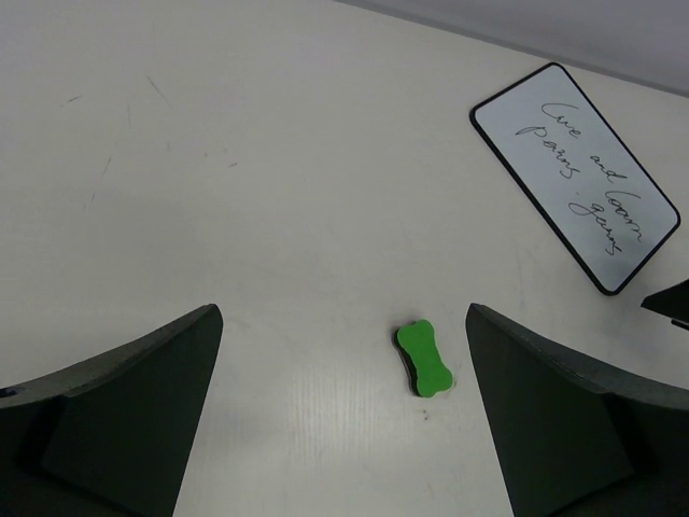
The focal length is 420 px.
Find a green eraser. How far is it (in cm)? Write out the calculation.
Pixel: (415, 339)
Opposite edges: (409, 325), (436, 392)
Apparent size = √((436 - 409)² + (392 - 325)²) = 72 px
Real size ≈ 6.8 cm
Distance = focal length · real size / apparent size = 420 · 6.8 / 72 = 39.7 cm
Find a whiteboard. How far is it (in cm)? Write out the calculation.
Pixel: (608, 212)
Opposite edges: (512, 85), (646, 261)
Apparent size = √((646 - 512)² + (261 - 85)²) = 221 px
Real size ≈ 29.5 cm
Distance = focal length · real size / apparent size = 420 · 29.5 / 221 = 56.1 cm
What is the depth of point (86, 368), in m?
0.089
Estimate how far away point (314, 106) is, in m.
0.474
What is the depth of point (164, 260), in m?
0.380
